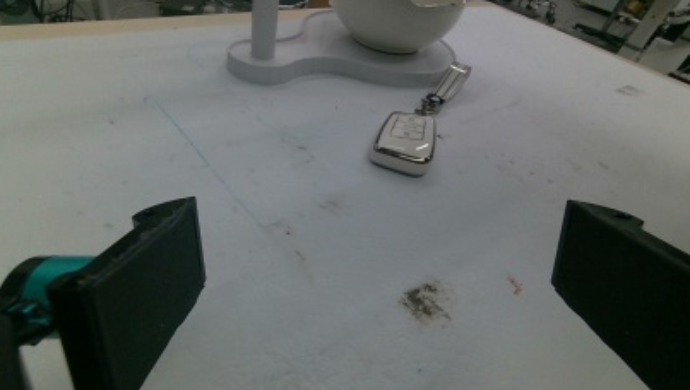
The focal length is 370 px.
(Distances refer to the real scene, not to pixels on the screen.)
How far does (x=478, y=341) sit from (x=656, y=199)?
0.750 feet

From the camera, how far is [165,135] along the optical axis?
0.748 feet

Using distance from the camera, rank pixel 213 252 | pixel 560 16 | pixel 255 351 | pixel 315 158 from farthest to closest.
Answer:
pixel 560 16 > pixel 315 158 > pixel 213 252 > pixel 255 351

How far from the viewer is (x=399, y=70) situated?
34.1cm

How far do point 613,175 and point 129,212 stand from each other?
13.73 inches

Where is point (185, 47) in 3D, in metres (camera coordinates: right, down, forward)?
(-0.142, -0.132, 0.325)

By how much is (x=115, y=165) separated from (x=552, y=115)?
14.89 inches

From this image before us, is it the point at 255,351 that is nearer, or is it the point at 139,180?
the point at 255,351

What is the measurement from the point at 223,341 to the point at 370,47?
0.305 m

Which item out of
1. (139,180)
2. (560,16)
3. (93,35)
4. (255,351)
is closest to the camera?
(255,351)

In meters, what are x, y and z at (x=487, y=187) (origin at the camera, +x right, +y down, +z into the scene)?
(0.097, -0.005, 0.255)

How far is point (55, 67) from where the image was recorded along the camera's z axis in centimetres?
26.2

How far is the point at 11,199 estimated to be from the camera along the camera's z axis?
172 mm

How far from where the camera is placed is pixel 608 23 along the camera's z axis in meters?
2.900

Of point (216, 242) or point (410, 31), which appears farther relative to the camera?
point (410, 31)

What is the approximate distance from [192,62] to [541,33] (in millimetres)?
592

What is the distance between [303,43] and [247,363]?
290mm

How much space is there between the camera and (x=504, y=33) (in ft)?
1.906

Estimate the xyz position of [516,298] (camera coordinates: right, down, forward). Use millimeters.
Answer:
(86, 52, 188)

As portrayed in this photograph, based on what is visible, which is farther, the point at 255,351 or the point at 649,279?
the point at 255,351

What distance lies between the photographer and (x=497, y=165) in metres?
0.280

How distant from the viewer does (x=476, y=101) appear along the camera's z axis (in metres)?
0.360

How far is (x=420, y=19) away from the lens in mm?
323
